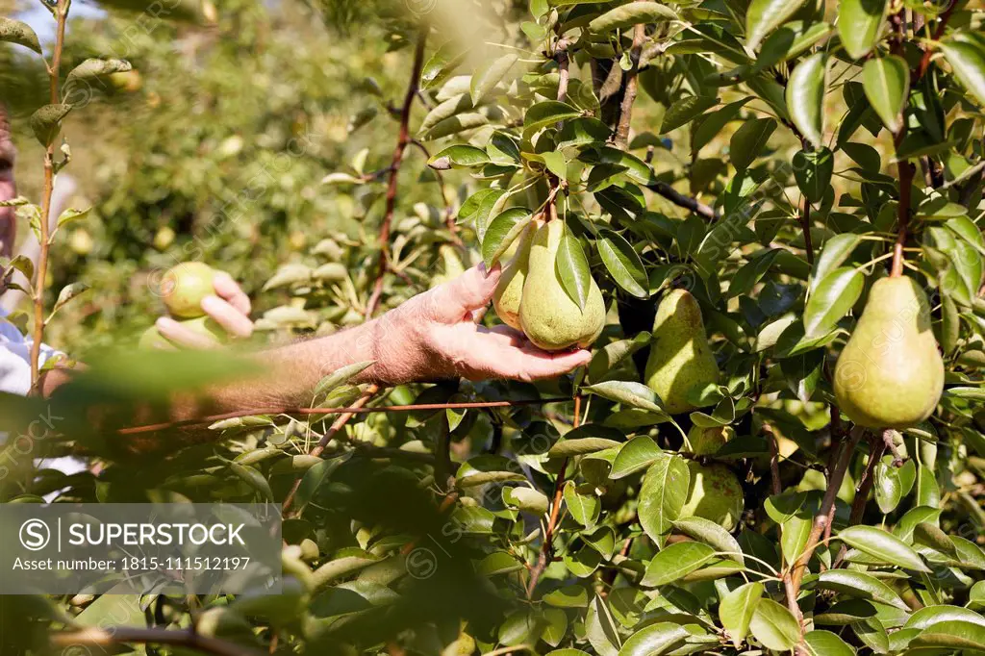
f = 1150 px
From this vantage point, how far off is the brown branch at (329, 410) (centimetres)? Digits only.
94.6
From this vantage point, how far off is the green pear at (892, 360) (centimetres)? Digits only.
84.0
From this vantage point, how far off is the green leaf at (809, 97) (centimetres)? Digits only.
82.1
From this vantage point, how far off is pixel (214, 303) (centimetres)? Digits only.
141.7
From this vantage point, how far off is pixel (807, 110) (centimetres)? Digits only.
81.8
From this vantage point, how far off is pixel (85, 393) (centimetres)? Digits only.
50.0
